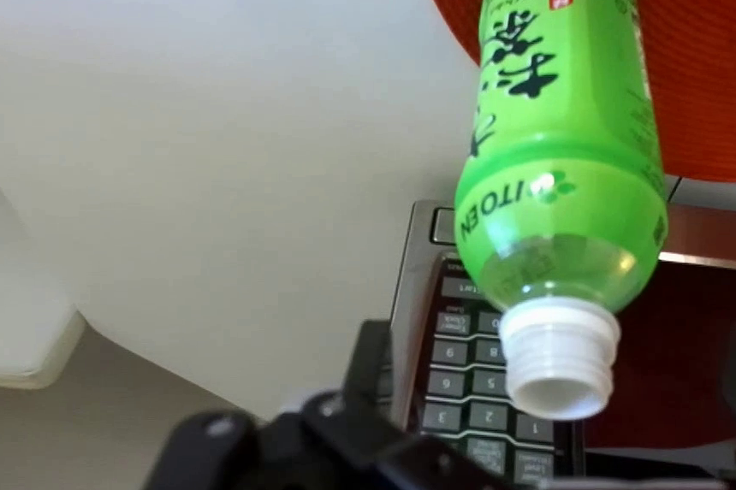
1. How about the white cap at column 558, row 329, does it exceed 12 mm across?
yep
2. distance from camera to the bottle at column 558, row 197? Use mm.
167 mm
3. Estimate depth: the white cap at column 558, row 329. Use mm.
156 mm
